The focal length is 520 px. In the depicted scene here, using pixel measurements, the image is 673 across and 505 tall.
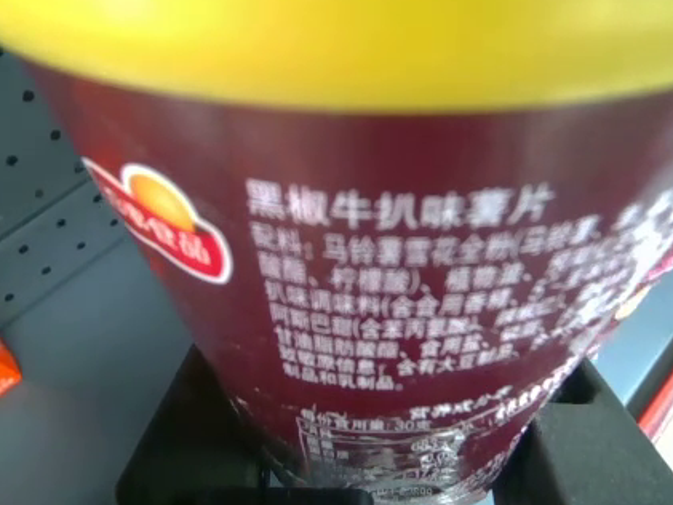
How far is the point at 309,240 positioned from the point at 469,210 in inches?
0.46

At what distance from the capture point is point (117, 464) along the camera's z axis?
25.7 centimetres

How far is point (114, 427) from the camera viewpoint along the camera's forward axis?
26.7 cm

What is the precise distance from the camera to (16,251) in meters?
0.281

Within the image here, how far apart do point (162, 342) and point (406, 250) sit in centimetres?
28.1

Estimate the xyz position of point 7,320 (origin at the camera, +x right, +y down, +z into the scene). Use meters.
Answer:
(-0.193, 0.040, 0.299)

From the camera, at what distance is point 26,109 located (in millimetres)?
246

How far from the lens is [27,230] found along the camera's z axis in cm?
28.0

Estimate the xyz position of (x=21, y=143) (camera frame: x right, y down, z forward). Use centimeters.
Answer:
(-15.4, -5.3, 25.2)

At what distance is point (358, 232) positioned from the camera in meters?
0.038

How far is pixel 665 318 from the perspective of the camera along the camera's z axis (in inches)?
11.57

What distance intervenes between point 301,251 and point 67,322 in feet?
1.005

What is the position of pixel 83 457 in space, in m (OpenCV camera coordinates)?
(-0.128, 0.104, 0.258)

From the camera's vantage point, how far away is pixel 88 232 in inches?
12.18

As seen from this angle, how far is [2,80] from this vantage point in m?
0.231
